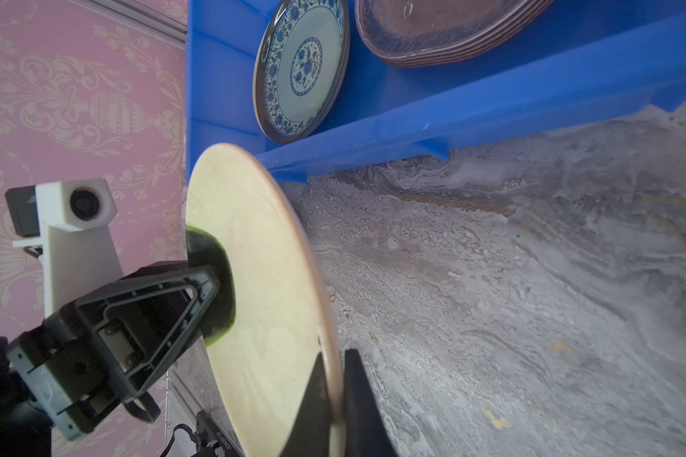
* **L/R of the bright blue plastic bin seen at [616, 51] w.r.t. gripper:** Right
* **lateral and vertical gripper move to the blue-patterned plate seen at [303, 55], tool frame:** 1.4 inches to the left; 4.0 inches up
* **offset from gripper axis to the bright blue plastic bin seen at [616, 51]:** 3.0 inches to the right; 3.6 inches up
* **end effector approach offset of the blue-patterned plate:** 10.3 inches
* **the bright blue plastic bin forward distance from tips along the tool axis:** 0.8 inches
